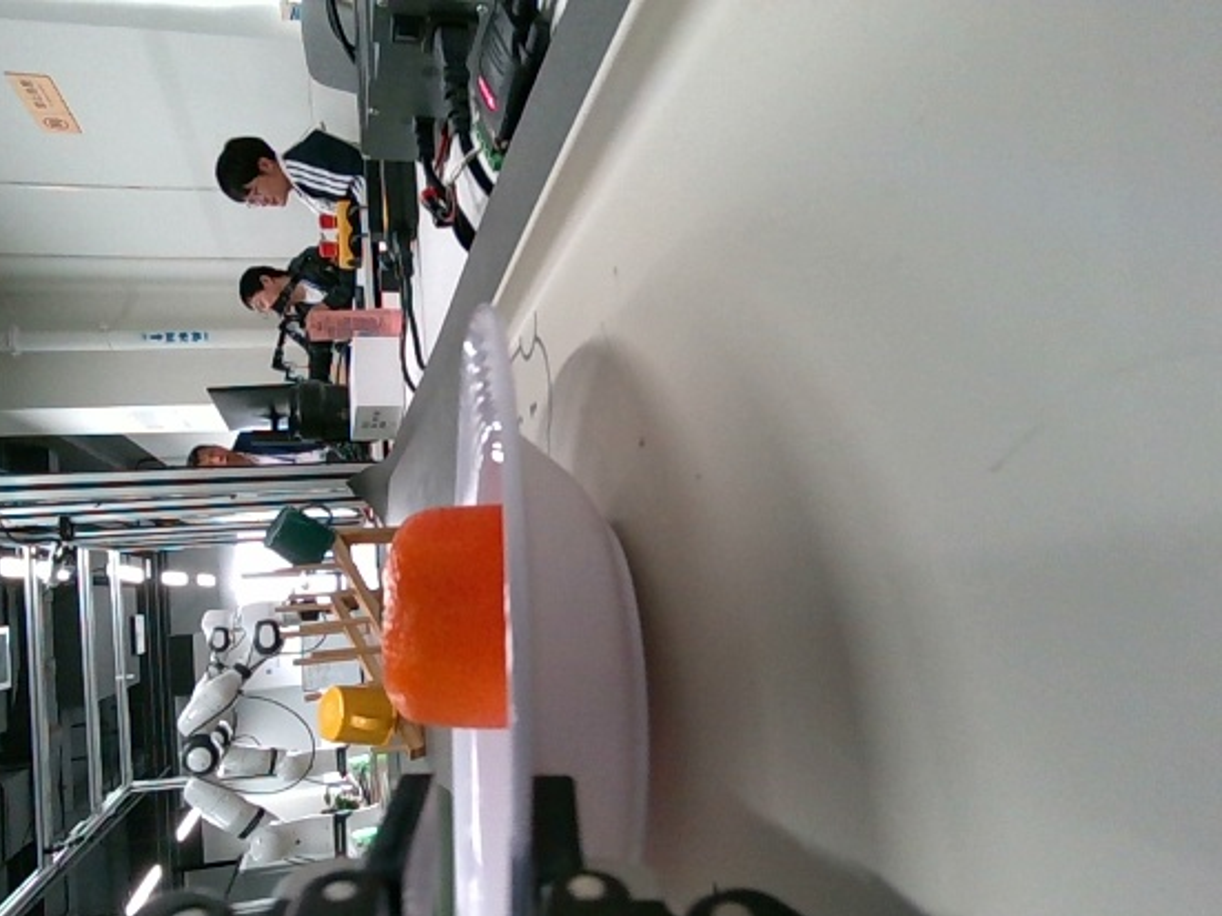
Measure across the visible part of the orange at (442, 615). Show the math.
Real size: about 5.6 cm
Opposite edges: (440, 509), (446, 724)
Apparent size = sqrt((446 - 440)^2 + (724 - 509)^2) = 215 px
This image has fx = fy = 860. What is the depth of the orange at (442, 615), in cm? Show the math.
Distance = focal length * real size / apparent size = 860 * 5.6 / 215 = 22.4 cm
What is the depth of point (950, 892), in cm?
11.1
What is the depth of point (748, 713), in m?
0.167
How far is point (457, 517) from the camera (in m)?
0.222
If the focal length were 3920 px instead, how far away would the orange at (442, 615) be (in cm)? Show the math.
Distance = focal length * real size / apparent size = 3920 * 5.6 / 215 = 102.1 cm
